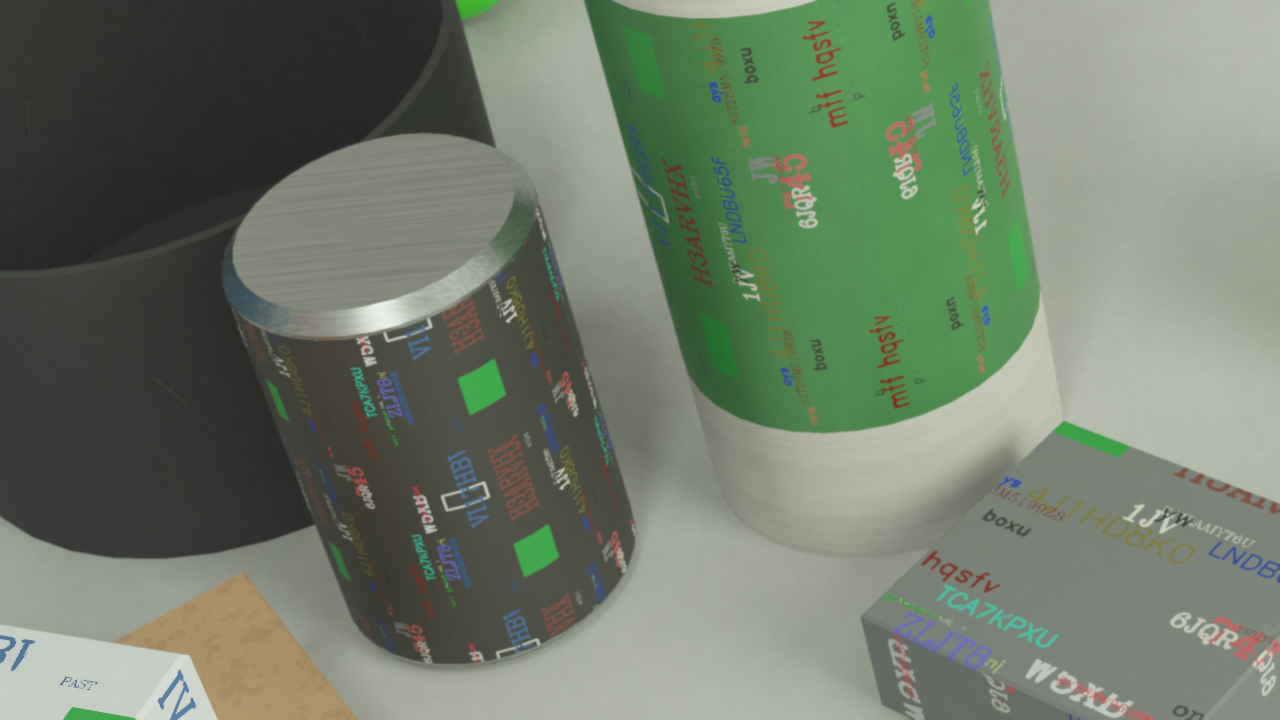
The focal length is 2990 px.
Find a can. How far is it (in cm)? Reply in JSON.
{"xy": [433, 397], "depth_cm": 66.1}
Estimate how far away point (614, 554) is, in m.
0.72
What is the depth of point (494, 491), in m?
0.68
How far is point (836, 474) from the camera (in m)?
0.70
